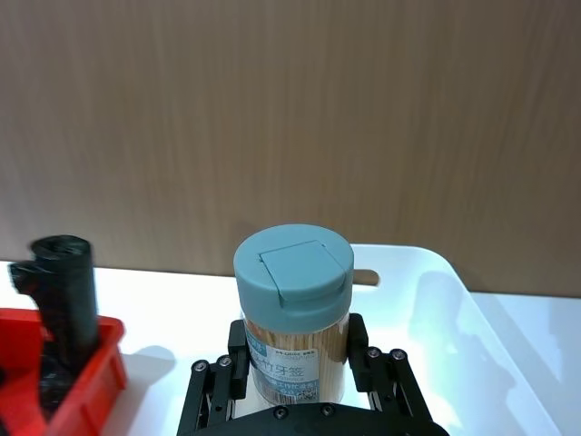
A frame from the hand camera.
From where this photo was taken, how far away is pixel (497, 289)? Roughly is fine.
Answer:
Approx. 18 inches.
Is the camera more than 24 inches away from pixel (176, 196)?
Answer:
No.
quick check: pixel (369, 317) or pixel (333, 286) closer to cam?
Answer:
Pixel (333, 286).
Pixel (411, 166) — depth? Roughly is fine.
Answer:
Approx. 16 inches.
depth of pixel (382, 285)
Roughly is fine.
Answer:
Approx. 15 inches.
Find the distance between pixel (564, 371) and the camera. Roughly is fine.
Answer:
Approx. 15 inches.
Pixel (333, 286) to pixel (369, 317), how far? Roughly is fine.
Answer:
Approx. 12 inches.
